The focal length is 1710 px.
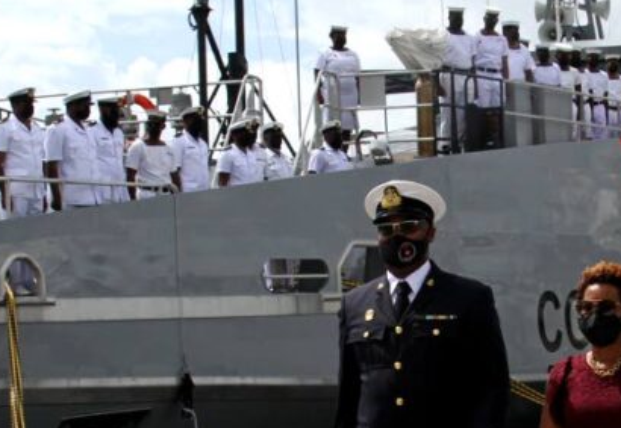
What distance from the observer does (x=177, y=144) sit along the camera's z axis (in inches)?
492

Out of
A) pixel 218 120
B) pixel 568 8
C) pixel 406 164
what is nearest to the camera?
pixel 406 164

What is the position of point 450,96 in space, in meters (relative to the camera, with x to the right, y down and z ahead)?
(1.17, -0.98, 14.33)

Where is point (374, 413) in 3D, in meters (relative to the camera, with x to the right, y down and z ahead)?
(0.19, 0.59, 5.00)

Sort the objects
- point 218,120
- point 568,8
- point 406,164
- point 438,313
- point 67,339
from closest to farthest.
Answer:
point 438,313 → point 67,339 → point 406,164 → point 218,120 → point 568,8

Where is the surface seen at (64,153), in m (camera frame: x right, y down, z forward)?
(-1.63, -0.40, 11.57)

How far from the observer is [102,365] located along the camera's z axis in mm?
10532

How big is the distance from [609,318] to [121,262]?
6.18m

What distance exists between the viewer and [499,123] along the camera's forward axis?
48.2 ft

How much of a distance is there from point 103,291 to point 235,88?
932 centimetres

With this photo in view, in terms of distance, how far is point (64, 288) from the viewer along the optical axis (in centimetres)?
1049

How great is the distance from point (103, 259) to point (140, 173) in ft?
6.02

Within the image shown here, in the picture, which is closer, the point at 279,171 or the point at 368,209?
the point at 368,209

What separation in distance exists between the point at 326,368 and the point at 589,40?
1163 centimetres

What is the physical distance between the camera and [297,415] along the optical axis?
11777 millimetres

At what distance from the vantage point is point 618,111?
17.3m

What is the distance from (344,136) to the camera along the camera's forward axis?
13746 mm

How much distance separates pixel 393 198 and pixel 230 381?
21.0 ft

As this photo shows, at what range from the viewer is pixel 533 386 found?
47.0 feet

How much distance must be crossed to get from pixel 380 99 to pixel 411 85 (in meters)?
1.56

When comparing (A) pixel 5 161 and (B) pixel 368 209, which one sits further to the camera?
(A) pixel 5 161

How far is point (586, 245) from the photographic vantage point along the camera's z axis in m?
15.1

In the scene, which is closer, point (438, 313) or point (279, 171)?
point (438, 313)
